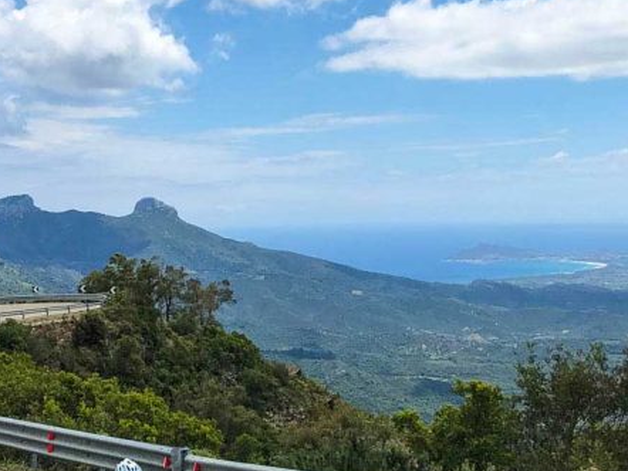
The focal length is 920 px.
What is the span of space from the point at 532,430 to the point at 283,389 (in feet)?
99.8

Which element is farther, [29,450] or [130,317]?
[130,317]

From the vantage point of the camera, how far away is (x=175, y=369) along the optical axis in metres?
48.5

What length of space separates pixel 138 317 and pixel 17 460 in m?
37.3

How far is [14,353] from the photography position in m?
32.9

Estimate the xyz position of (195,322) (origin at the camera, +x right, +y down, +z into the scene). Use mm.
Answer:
(-7678, 5696, 58771)

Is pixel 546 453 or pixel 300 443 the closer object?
pixel 546 453

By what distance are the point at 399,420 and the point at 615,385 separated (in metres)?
6.15

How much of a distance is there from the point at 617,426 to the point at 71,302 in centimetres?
4597

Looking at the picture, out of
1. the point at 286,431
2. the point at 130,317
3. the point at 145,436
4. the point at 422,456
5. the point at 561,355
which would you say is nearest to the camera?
the point at 422,456

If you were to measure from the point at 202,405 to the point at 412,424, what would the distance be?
606 inches

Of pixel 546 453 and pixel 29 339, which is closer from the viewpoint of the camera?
pixel 546 453

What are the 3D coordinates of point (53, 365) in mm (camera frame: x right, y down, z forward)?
(-11174, 5602, 38785)

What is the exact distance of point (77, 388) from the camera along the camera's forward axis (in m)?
21.7

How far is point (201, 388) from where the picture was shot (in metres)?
44.8

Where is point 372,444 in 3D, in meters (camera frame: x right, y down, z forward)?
(0.84, 3.02, 13.10)

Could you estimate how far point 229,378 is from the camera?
50.3 meters

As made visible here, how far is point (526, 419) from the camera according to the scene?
21.3m

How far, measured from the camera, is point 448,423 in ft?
74.6

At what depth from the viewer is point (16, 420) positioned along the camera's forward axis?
15.3m

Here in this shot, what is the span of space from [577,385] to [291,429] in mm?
11936

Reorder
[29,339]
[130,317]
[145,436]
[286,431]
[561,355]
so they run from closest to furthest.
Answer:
1. [145,436]
2. [561,355]
3. [286,431]
4. [29,339]
5. [130,317]

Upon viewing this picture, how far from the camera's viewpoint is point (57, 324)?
46.7 metres
